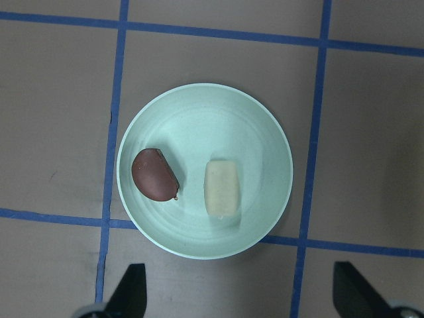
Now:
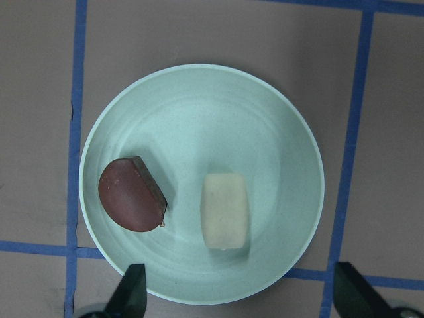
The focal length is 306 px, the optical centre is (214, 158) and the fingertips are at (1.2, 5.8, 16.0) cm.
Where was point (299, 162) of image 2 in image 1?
[275, 154]
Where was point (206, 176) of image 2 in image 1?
[208, 163]
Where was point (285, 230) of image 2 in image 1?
[266, 204]
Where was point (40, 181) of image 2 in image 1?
[85, 168]
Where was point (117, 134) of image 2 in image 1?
[144, 133]
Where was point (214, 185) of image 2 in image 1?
[214, 167]
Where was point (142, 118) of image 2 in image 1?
[162, 121]
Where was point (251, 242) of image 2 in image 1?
[241, 215]
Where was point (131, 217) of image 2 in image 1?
[154, 190]
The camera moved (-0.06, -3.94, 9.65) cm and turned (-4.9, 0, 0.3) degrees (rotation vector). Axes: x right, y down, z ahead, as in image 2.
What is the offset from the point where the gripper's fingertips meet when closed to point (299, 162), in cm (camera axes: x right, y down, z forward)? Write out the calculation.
In image 1: (275, 154)
Lens distortion: small
Corrected for the turn = (275, 154) rotated by (4.9, 0, -0.3) degrees = (275, 127)
Parallax in y = 127 - 162 = -35 px
Pixels from centre = 127 - 158 = -31 px
Depth = (focal length * move down - pixels from centre * move ahead) / parallax = (306 * (-3.94) - (-31) * 9.65) / (-35) = (-1205.64 - (-299.15)) / (-35) = -906.49 / (-35) = 25.9 cm
Right of the camera = (x - centre x) * depth / focal length = (299 - 214) * 25.9 / 306 = 7.2 cm
Down from the camera = (y - centre y) * depth / focal length = (162 - 158) * 25.9 / 306 = 0.3 cm
Offset = (right, down, depth) - fingertips = (7.2, 0.3, 25.9) - (1.2, 5.8, 16.0) = (6.0, -5.5, 9.9) cm
Is that point where the fingertips would close? no
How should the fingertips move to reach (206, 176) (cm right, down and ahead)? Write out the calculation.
In image 1: (208, 163)
Lens distortion: small
Corrected for the turn = (208, 163) rotated by (4.9, 0, -0.3) degrees = (208, 137)
Parallax in y = 137 - 176 = -39 px
Pixels from centre = 137 - 158 = -21 px
Depth = (focal length * move down - pixels from centre * move ahead) / parallax = (306 * (-3.94) - (-21) * 9.65) / (-39) = (-1205.64 - (-202.65)) / (-39) = -1002.99 / (-39) = 25.7 cm
Right of the camera = (x - centre x) * depth / focal length = (206 - 214) * 25.7 / 306 = -0.7 cm
Down from the camera = (y - centre y) * depth / focal length = (176 - 158) * 25.7 / 306 = 1.5 cm
Offset = (right, down, depth) - fingertips = (-0.7, 1.5, 25.7) - (1.2, 5.8, 16.0) = (-1.9, -4.3, 9.7) cm
Is that point where the fingertips would close? no
